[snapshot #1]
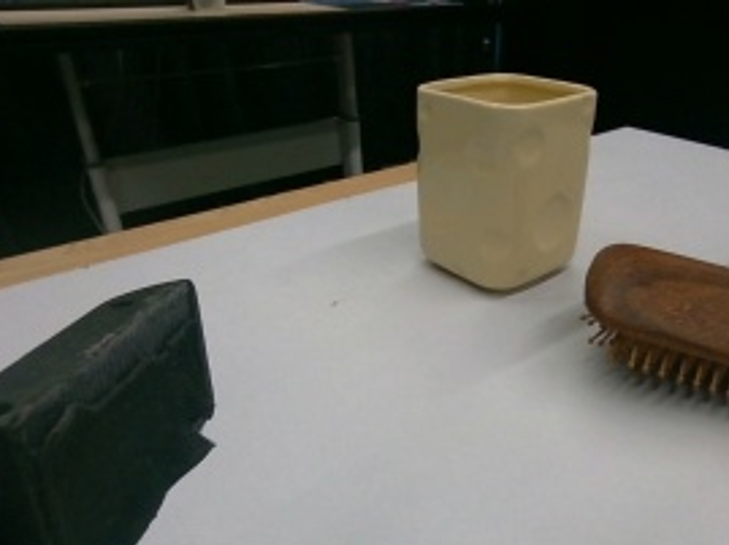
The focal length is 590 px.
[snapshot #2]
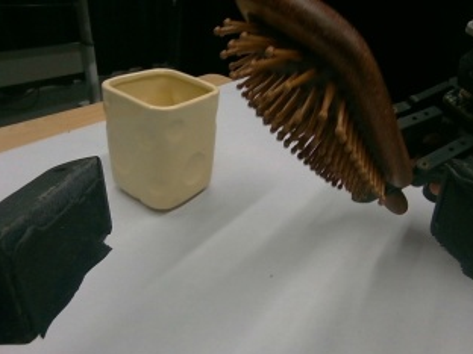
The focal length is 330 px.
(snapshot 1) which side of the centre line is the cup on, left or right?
right
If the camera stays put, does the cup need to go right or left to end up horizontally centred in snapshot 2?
right
